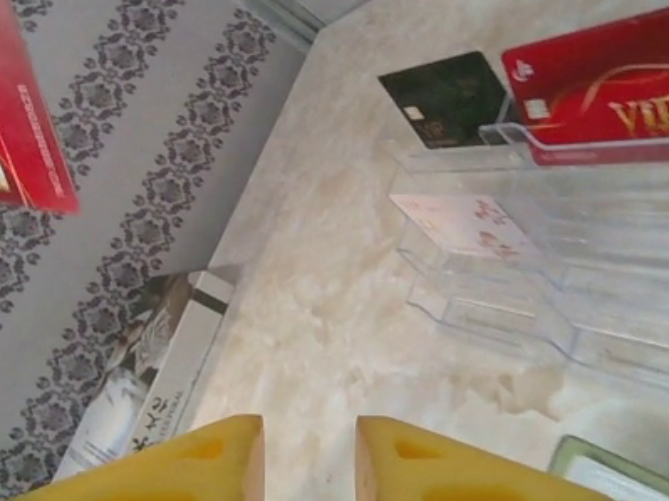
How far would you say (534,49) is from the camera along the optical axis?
0.273 metres

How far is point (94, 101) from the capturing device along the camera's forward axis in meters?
0.783

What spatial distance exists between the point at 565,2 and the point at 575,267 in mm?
221

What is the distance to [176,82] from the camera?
83.9 cm

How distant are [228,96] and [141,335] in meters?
0.346

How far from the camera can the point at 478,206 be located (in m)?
0.324

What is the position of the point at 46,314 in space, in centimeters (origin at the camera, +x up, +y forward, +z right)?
(-7.3, 74.8, -33.1)

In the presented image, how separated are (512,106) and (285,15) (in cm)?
67.3

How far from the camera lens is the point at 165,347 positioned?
0.658m

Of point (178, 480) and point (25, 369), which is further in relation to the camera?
point (25, 369)

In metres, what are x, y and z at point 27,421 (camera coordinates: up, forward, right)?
(-0.191, 0.735, -0.343)

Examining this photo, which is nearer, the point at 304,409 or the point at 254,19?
the point at 304,409

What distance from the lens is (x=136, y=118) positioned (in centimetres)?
81.0

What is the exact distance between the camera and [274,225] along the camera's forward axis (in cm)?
69.4

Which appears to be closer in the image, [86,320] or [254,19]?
[86,320]

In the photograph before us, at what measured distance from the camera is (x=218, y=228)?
2.845 feet

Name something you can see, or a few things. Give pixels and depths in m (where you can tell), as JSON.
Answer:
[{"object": "see-through card", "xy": [466, 227]}, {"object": "black card", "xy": [445, 99], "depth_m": 0.339}]

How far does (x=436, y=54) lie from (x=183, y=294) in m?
0.349
